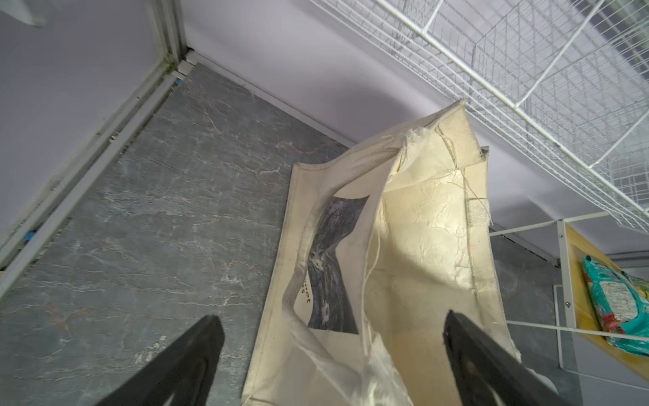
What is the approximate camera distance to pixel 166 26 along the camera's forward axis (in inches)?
15.44

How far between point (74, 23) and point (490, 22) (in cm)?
51.8

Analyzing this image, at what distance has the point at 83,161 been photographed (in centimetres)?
32.5

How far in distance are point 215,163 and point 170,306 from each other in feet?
0.696

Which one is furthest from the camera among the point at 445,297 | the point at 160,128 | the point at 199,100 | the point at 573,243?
the point at 573,243

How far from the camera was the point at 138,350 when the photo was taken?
282 mm

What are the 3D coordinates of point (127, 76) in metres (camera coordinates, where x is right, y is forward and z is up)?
(-0.325, 0.368, 0.187)

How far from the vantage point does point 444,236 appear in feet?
1.097

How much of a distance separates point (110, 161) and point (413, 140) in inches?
16.48

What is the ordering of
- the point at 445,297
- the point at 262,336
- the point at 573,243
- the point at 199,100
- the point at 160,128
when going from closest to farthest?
the point at 445,297, the point at 262,336, the point at 160,128, the point at 199,100, the point at 573,243

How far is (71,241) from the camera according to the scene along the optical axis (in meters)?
0.290

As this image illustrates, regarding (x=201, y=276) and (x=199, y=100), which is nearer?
(x=201, y=276)

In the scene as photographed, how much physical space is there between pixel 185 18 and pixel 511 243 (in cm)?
91.0

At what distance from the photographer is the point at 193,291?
322mm

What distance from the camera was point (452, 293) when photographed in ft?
1.034

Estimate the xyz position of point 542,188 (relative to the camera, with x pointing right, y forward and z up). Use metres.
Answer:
(0.490, 0.520, 0.025)

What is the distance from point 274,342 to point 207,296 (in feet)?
0.383

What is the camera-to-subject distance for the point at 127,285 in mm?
297

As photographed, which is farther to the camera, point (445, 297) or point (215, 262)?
point (215, 262)

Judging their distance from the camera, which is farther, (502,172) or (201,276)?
(502,172)

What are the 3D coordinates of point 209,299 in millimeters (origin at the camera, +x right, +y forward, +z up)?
(-171, 327, -133)

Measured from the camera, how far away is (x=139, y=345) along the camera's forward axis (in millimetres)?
284

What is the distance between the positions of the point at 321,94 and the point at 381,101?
0.118 metres
